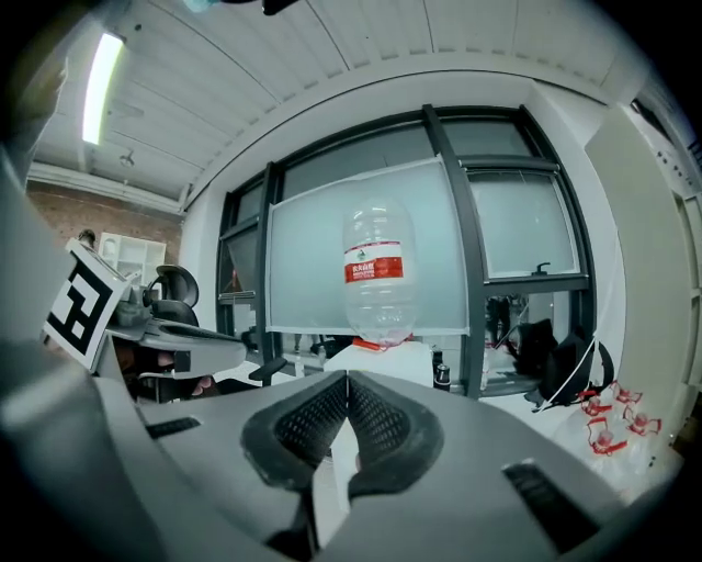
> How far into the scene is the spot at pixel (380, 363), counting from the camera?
401 millimeters
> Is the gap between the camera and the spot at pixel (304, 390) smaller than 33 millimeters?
no
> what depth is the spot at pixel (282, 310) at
1377 millimeters
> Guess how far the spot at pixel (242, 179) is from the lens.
1597 millimeters
